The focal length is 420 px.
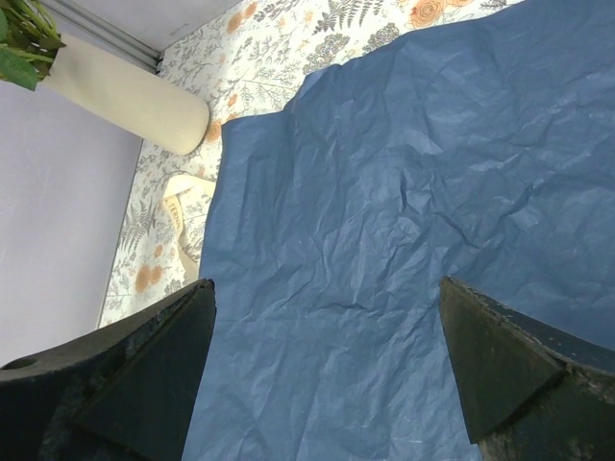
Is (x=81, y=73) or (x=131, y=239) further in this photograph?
(x=131, y=239)

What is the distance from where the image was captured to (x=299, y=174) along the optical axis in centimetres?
46.0

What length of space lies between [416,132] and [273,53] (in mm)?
316

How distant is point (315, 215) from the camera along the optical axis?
0.437m

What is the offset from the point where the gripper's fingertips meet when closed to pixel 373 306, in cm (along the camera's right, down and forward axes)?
(5.3, 5.0, 22.7)

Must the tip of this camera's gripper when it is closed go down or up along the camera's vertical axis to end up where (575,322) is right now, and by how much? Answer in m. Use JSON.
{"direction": "down", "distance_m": 0.042}

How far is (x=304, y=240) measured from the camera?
447 mm

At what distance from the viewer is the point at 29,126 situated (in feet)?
2.527

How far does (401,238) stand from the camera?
14.59 inches

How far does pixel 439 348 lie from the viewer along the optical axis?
0.324 meters

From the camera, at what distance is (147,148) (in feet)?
2.627

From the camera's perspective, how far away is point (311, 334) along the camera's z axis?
0.418 m

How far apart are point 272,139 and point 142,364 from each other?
1.514 ft

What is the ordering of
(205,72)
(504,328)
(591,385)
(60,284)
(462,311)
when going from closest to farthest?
1. (591,385)
2. (504,328)
3. (462,311)
4. (205,72)
5. (60,284)

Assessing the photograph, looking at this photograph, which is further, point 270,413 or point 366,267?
point 270,413

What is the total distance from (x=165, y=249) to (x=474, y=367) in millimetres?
611

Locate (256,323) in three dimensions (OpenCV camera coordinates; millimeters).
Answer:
(-58, 105, 475)

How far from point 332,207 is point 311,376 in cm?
16.7

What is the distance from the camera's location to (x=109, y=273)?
0.857m

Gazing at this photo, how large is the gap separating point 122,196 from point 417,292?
0.734 m

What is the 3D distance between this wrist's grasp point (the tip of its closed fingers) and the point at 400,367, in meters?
0.227

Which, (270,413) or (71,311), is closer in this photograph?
(270,413)

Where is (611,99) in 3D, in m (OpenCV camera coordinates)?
(0.221, -0.096, 0.289)

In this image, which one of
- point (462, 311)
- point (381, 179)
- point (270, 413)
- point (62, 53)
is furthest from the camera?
point (62, 53)

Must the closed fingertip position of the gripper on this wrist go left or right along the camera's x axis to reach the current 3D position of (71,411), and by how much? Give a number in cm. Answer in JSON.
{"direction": "left", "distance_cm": 4.5}

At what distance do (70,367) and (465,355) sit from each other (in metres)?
0.097

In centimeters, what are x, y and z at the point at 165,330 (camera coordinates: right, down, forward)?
(-3.5, 2.5, 10.4)
